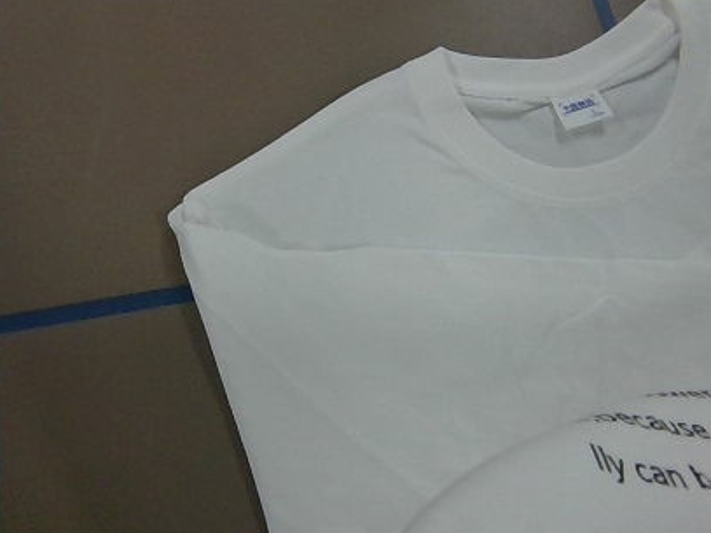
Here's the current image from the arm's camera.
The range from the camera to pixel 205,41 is 49.6 cm.
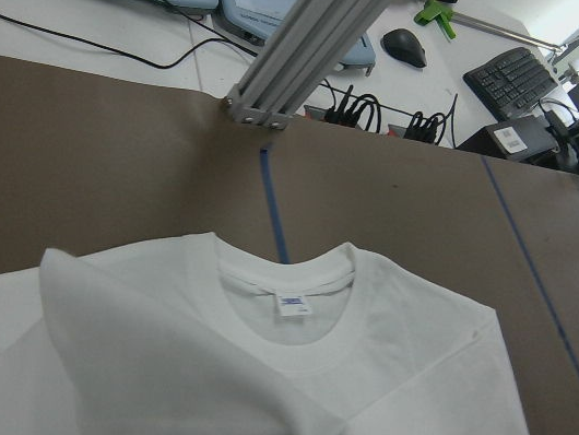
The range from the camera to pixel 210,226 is 43.2 cm.
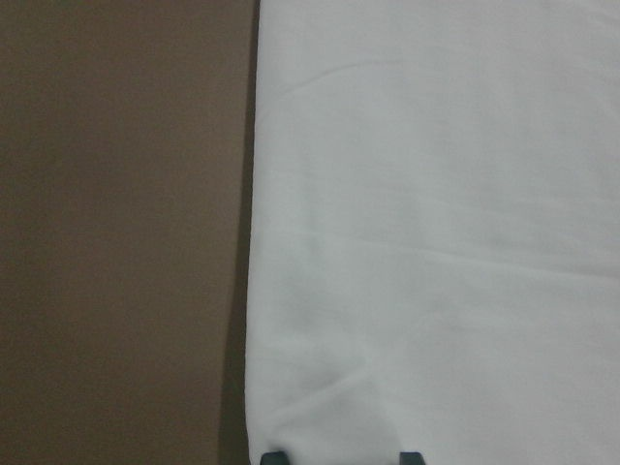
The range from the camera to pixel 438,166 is 22.2 cm.
